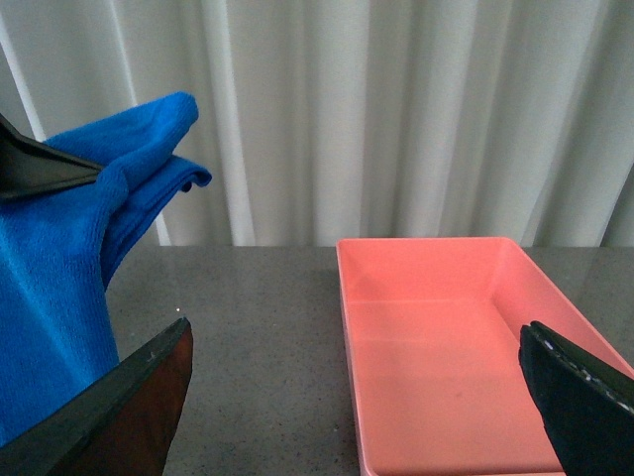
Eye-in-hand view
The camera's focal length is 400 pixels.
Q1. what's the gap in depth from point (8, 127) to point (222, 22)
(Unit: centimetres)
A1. 34

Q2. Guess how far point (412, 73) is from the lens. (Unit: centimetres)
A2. 60

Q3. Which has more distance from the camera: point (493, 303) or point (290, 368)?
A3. point (493, 303)

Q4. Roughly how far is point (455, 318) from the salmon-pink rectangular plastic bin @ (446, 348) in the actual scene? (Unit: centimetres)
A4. 6

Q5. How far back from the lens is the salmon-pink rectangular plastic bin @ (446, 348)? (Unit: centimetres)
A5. 49

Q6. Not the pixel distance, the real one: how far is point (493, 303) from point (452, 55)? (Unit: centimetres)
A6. 36

